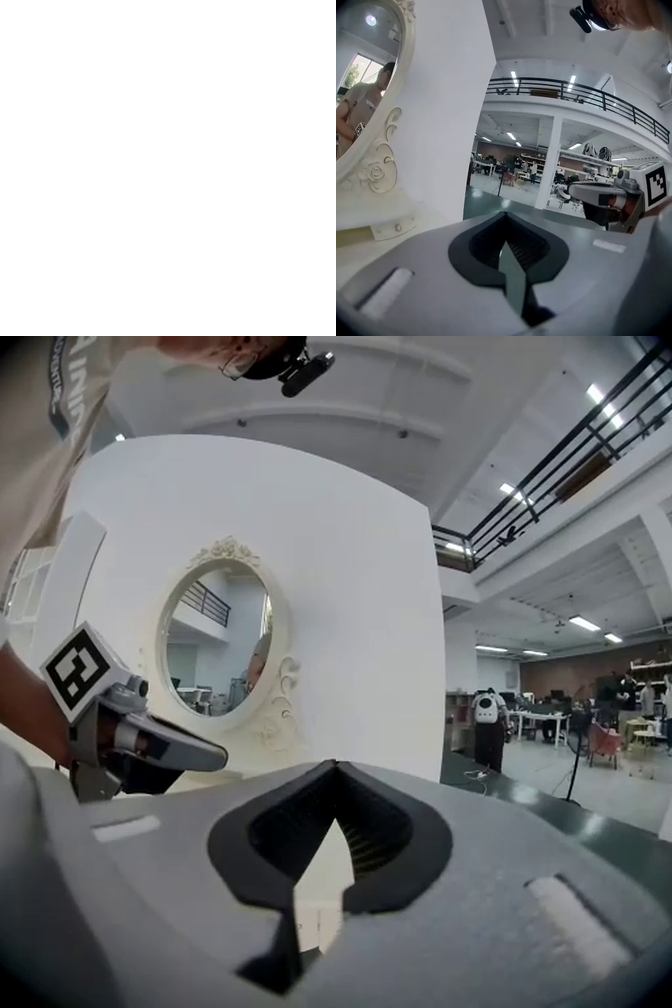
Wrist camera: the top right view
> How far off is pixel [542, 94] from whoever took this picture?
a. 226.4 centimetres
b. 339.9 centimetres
a.
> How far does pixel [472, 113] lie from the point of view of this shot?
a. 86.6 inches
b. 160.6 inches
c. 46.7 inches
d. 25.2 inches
d.
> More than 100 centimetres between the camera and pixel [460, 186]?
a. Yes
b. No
b.
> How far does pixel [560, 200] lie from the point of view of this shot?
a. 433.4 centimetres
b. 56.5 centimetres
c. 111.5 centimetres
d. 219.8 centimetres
d.
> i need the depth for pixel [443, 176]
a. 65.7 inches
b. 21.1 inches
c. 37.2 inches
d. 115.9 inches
b.
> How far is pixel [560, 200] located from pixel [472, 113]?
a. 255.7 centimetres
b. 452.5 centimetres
a.
